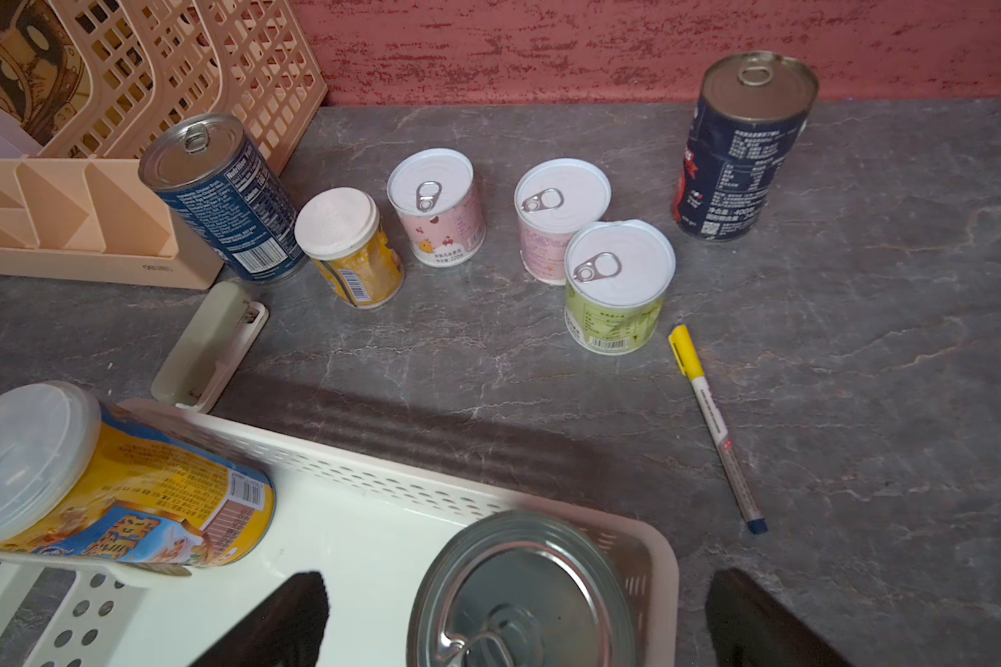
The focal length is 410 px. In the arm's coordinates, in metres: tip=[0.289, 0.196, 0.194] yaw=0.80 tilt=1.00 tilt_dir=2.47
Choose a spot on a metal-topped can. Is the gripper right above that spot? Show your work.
Metal-topped can: at (527, 628)
Going straight down, the gripper lands at: (540, 607)
Offset right in the picture ~ -0.006 m
Offset up in the picture ~ -0.007 m
Picture right, in the arm's axes = (cos(yaw), sin(yaw)) = (cos(0.80), sin(0.80)) = (0.697, 0.717)
Picture up, in the arm's axes = (-sin(yaw), cos(yaw)) = (-0.717, 0.697)
Move = offset right * picture right + offset up * picture up = -0.006 * (0.697, 0.717) + (-0.007) * (-0.717, 0.697) = (0.001, -0.009) m
New position = tip + move = (0.289, 0.196) + (0.001, -0.009) = (0.290, 0.187) m
Length of the move = sqrt(0.001**2 + (-0.009)**2) = 0.009 m
Lined up (within 0.02 m)? 0.009 < 0.02, so yes
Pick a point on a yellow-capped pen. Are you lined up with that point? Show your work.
Yellow-capped pen: at (715, 424)
Going straight down, the gripper lands at: (540, 607)
Offset right in the picture ~ 0.113 m
Offset up in the picture ~ 0.105 m
Picture right, in the arm's axes = (cos(yaw), sin(yaw)) = (cos(0.80), sin(0.80)) = (0.697, 0.717)
Picture up, in the arm's axes = (-sin(yaw), cos(yaw)) = (-0.717, 0.697)
Move = offset right * picture right + offset up * picture up = 0.113 * (0.697, 0.717) + 0.105 * (-0.717, 0.697) = (0.003, 0.154) m
New position = tip + move = (0.289, 0.196) + (0.003, 0.154) = (0.292, 0.350) m
Length of the move = sqrt(0.003**2 + 0.154**2) = 0.154 m
Lined up (within 0.02 m)? 0.154 >= 0.02, so no
